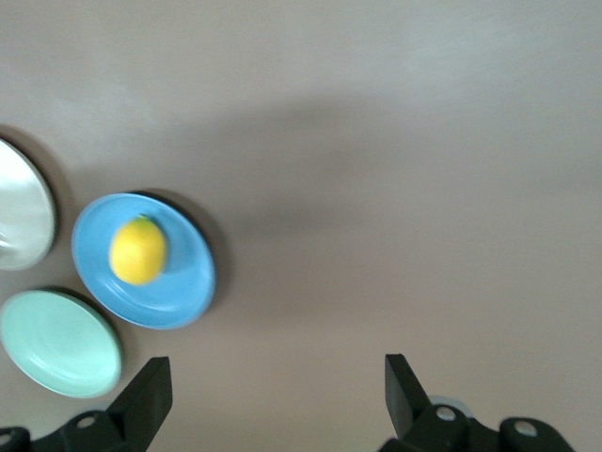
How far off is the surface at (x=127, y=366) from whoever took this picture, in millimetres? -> 594 millimetres from the camera.
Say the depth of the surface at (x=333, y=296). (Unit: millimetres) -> Roughly 483 millimetres from the viewpoint.
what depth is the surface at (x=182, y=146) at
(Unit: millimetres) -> That's 445 millimetres.
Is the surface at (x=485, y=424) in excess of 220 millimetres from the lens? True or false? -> true
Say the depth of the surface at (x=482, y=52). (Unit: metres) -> 0.357 metres or so.
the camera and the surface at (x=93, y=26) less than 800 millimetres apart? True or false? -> true
